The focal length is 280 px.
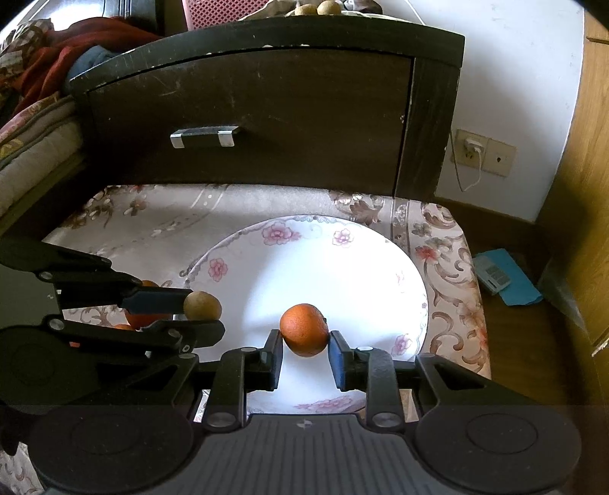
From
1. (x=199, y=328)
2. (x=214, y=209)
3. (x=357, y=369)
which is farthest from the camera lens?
(x=214, y=209)

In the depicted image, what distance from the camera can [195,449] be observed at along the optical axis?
0.045m

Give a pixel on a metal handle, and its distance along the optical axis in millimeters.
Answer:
(203, 136), 273 millimeters

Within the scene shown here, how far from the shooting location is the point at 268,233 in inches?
9.52

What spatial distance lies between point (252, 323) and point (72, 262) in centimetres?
13.2

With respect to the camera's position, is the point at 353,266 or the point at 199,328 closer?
the point at 199,328

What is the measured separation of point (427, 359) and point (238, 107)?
289 millimetres

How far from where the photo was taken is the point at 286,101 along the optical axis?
9.65 inches

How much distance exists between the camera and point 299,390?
160mm

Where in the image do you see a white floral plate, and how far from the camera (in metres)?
[236,258], 0.230 metres

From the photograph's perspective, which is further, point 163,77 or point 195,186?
point 195,186

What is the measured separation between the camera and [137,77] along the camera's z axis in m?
0.242

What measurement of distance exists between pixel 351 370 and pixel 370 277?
0.132 metres

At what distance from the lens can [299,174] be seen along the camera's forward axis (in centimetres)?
30.0

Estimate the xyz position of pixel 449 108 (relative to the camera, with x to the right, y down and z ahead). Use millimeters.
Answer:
(134, -148, 207)

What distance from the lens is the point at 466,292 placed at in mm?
215

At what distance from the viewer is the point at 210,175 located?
0.325m

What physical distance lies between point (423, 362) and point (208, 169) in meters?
0.325

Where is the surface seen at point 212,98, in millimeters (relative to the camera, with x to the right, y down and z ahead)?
(-101, -185, 255)

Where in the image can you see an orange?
[305,329]
